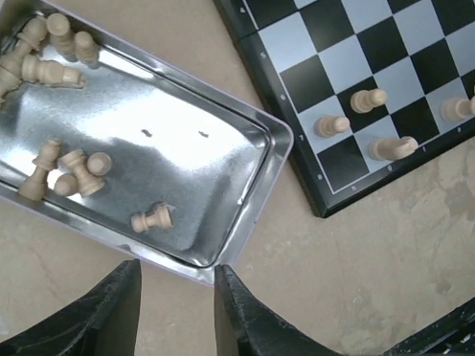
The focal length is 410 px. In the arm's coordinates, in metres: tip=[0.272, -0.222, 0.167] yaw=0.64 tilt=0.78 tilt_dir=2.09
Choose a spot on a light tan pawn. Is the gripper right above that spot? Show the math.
Light tan pawn: at (157, 219)
Spot straight below the gripper: (161, 223)
Gap right in the image ≈ -0.002 m
Gap up in the image ≈ 0.002 m
Image right, in the arm's axes = (cos(yaw), sin(yaw)) = (cos(0.64), sin(0.64)) = (0.802, 0.597)
Image up, in the arm's axes = (-sin(yaw), cos(yaw)) = (-0.597, 0.802)
Move = gap right * image right + gap up * image up = -0.002 * (0.802, 0.597) + 0.002 * (-0.597, 0.802) = (-0.003, 0.000) m
Target = tip + move = (0.272, -0.222) + (-0.003, 0.000) = (0.269, -0.222) m
Distance to move = sqrt((-0.003)^2 + 0.000^2) = 0.003 m
Lined up (within 0.02 m)? 0.003 < 0.02, so yes
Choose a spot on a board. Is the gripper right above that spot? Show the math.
Board: at (340, 33)
Spot straight below the gripper: (161, 223)
Gap right in the image ≈ 0.127 m
Gap up in the image ≈ 0.136 m
Image right, in the arm's axes = (cos(yaw), sin(yaw)) = (cos(0.64), sin(0.64)) = (0.802, 0.597)
Image up, in the arm's axes = (-sin(yaw), cos(yaw)) = (-0.597, 0.802)
Move = gap right * image right + gap up * image up = 0.127 * (0.802, 0.597) + 0.136 * (-0.597, 0.802) = (0.021, 0.185) m
Target = tip + move = (0.272, -0.222) + (0.021, 0.185) = (0.293, -0.037) m
Distance to move = sqrt(0.021^2 + 0.185^2) = 0.186 m
Lined up (within 0.02 m)? 0.186 >= 0.02, so no
